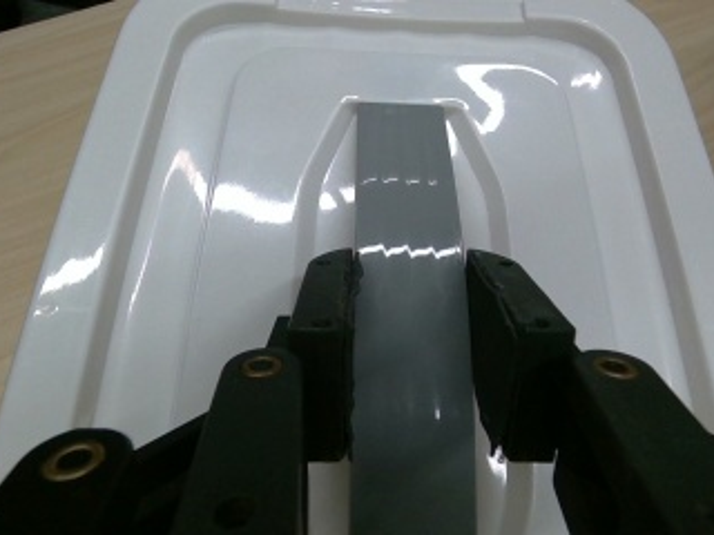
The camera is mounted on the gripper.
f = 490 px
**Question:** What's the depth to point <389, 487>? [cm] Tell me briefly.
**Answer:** Measured from the camera, point <389, 487> is 8.2 cm away.

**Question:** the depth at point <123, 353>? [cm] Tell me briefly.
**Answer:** Measured from the camera, point <123, 353> is 10.2 cm away.

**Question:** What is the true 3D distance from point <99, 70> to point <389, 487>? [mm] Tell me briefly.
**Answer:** The segment joining point <99, 70> and point <389, 487> has a length of 312 mm.

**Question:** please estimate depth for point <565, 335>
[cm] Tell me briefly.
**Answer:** Relative to the camera, point <565, 335> sits at a depth of 7.1 cm.

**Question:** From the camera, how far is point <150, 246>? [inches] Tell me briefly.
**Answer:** The range from the camera to point <150, 246> is 4.5 in.

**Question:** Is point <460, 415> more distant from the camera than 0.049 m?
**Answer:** Yes.

